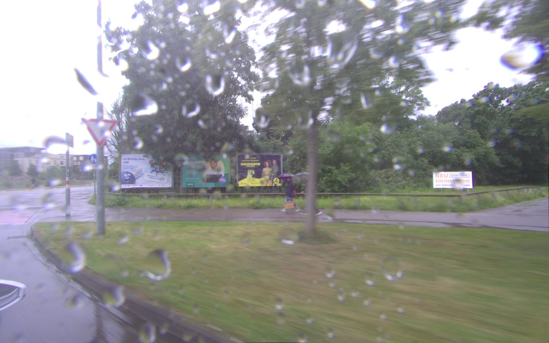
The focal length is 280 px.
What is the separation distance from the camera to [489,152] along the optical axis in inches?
1396

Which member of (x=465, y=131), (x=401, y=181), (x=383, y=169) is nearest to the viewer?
(x=401, y=181)

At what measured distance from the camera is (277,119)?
638 cm

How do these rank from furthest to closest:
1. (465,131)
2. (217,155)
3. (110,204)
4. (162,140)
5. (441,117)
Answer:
1. (441,117)
2. (465,131)
3. (217,155)
4. (162,140)
5. (110,204)

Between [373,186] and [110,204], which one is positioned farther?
[373,186]

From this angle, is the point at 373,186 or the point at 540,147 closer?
the point at 373,186

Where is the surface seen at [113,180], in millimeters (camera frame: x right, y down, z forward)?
(-12103, 266, 21078)

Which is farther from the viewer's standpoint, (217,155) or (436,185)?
(436,185)

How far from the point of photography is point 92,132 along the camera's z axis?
7.31 m

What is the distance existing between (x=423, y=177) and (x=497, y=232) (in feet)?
79.3

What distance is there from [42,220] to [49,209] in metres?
4.05

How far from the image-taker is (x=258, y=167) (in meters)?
23.1

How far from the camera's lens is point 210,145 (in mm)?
24229

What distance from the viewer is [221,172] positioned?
73.8 ft

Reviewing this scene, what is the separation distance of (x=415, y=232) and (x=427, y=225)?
1.58m

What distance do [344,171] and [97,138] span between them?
659 inches

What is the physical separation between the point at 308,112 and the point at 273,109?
0.75 metres

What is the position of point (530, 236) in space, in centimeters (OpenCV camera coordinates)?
(677, 151, 742)

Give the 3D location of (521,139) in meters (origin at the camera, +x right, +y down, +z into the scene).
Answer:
(40.80, -5.87, 46.44)

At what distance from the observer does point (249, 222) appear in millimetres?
9754

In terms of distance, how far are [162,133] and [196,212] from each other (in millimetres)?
8147

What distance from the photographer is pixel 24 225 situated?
1025 cm

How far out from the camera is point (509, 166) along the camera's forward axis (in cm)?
4763
